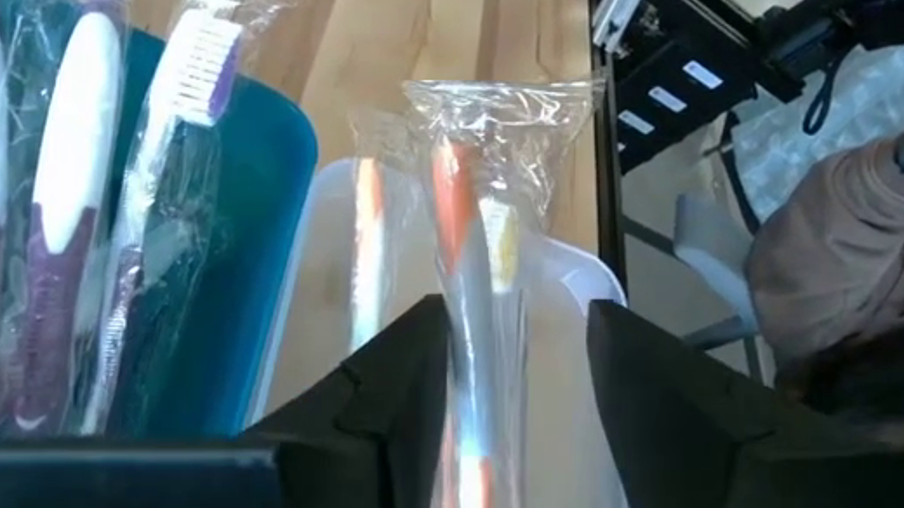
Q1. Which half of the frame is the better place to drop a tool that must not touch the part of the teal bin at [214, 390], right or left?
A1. Right

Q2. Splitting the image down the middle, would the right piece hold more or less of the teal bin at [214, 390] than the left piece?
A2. Less

